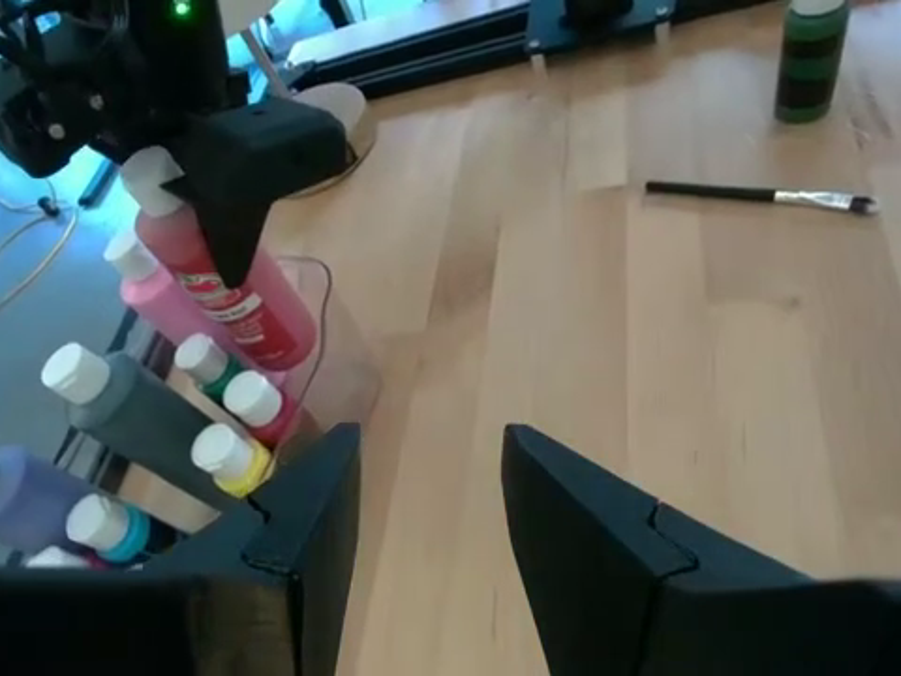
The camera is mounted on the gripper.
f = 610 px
Rotating the picture 90 degrees counterclockwise, which would sit farther right, the thin dark-handled paintbrush or the dark green bottle at pixel x=811, y=68? the thin dark-handled paintbrush
Going by the picture, should the thin dark-handled paintbrush be shifted right or left to make it less off-centre? left
If a waterline drawn on the image rose steadily from its bottom edge, which of the dark green bottle at pixel x=811, y=68 or the thin dark-handled paintbrush would it reach first? the thin dark-handled paintbrush
Suppose the image is mirrored so that its left and right trade places. Is the thin dark-handled paintbrush then on the left or right side? left
To centre the dark green bottle at pixel x=811, y=68 in the photo, should the camera be panned right or left? right
